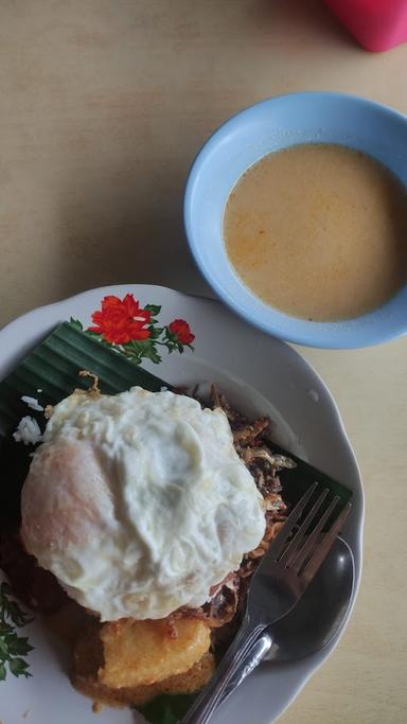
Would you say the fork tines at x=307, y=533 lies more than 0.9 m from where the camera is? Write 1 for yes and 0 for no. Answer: 0
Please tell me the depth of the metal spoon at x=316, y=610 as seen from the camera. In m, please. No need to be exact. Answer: 0.55 m.
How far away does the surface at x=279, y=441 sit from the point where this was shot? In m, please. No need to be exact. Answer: 0.57 m.
